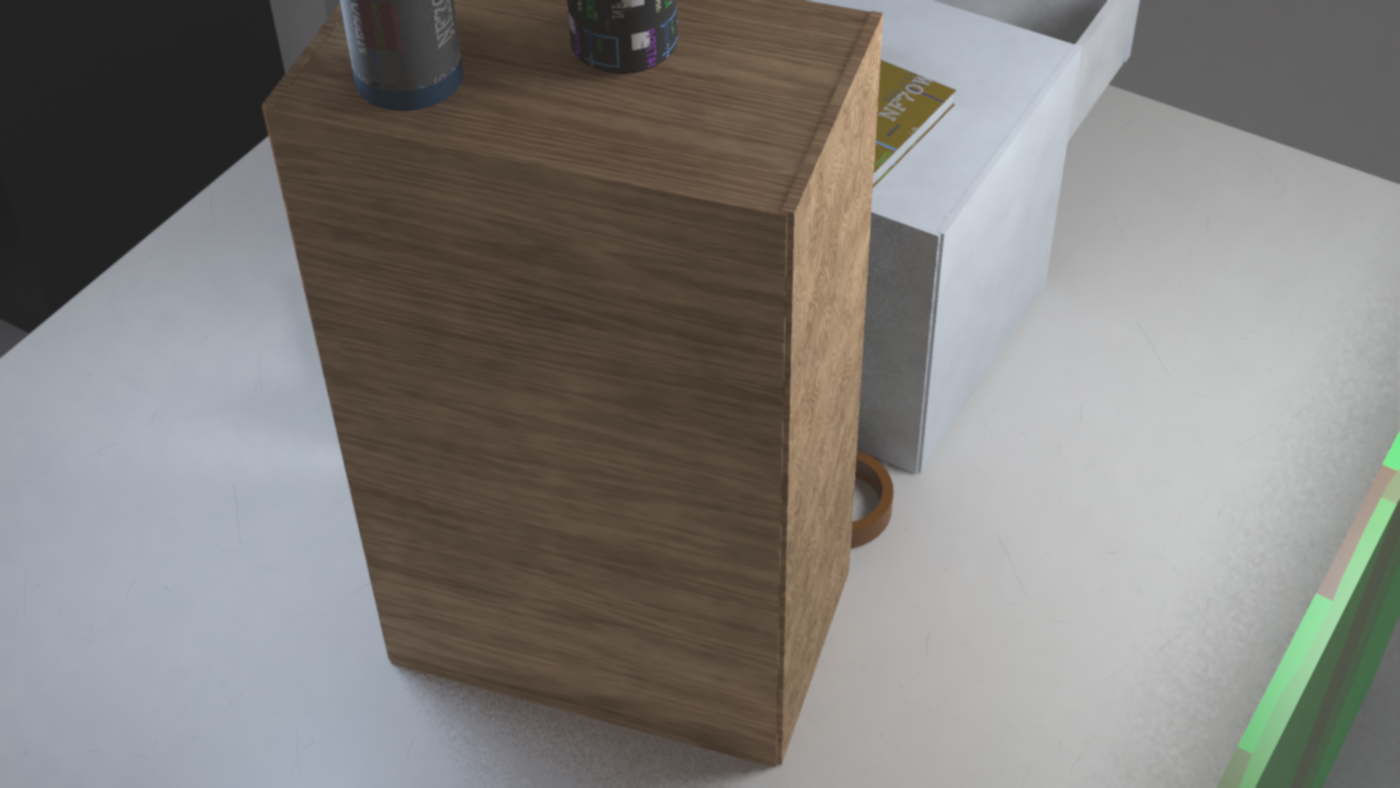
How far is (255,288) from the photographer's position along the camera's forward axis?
6.161 feet

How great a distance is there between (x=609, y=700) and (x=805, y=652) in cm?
15.6

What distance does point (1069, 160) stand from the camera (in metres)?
1.99

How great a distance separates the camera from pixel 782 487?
4.144 ft

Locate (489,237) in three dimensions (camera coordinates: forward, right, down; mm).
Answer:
(1179, -127, -95)

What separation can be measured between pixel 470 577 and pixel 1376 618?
0.87 meters

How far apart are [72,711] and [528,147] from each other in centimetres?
69.6

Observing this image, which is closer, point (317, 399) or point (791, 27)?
point (791, 27)

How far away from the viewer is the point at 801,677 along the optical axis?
1499mm

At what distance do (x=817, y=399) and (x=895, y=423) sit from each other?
384mm

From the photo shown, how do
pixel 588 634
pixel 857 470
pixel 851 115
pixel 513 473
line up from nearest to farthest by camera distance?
1. pixel 851 115
2. pixel 513 473
3. pixel 588 634
4. pixel 857 470

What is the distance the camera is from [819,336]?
4.104ft

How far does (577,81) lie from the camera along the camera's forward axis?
117.6 centimetres

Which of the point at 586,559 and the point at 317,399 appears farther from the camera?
the point at 317,399

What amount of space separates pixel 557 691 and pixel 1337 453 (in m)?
0.72

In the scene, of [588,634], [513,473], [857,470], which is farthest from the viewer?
[857,470]

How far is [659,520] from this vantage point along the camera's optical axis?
52.13 inches

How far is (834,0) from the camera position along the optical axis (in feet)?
5.61

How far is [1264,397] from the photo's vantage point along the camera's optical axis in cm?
175.6

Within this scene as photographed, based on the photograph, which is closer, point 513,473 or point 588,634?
point 513,473

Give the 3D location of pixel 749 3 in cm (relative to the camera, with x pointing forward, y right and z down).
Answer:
(122.8, 3.1, -24.6)

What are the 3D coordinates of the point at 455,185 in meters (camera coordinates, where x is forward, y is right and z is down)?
(1.156, -0.145, -0.124)

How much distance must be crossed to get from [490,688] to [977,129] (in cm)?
59.7
